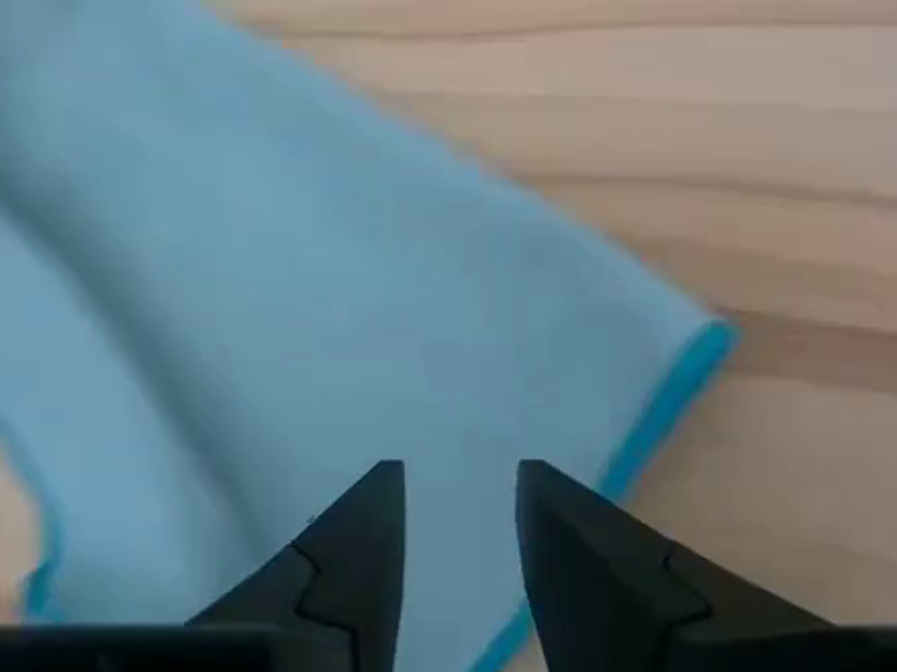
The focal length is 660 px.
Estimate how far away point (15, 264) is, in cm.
23.5
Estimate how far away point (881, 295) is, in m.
0.141
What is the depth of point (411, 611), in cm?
17.8
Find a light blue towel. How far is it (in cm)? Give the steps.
Pixel: (246, 303)
Opposite edges: (43, 517), (306, 65)
Size in pixels = √((306 − 43)² + (517 − 65)²) = 523 px
True size ≈ 17.4 cm
Depth = focal length × true size / size in pixels = 660 × 17.4 / 523 = 22.0 cm
